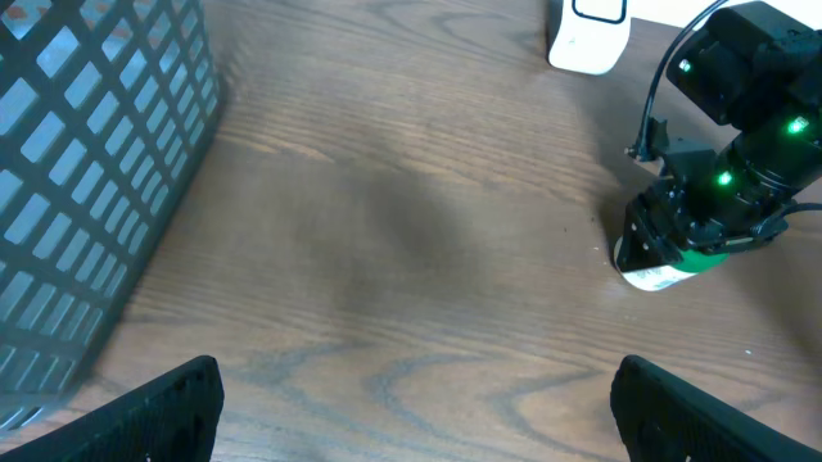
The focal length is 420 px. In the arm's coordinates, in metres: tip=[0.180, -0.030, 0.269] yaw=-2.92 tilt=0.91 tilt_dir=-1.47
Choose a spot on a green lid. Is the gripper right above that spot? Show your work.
Green lid: at (698, 262)
Where the gripper would land: (358, 416)
Error right in the image ≈ 0.281 m
Error up in the image ≈ 0.122 m
Image right, in the arm's axes = (cos(yaw), sin(yaw)) = (cos(-2.92), sin(-2.92)) = (-0.976, -0.220)
Image up, in the arm's axes = (-sin(yaw), cos(yaw)) = (0.220, -0.976)
Move = error right × image right + error up × image up = 0.281 × (-0.976, -0.220) + 0.122 × (0.220, -0.976) = (-0.247, -0.181) m
Goal = tip + move = (0.180, -0.030) + (-0.247, -0.181) = (-0.067, -0.211) m
Distance to move = √((-0.247)² + (-0.181)²) = 0.306 m
Lined up (within 0.02 m)? 0.306 ≥ 0.02, so no
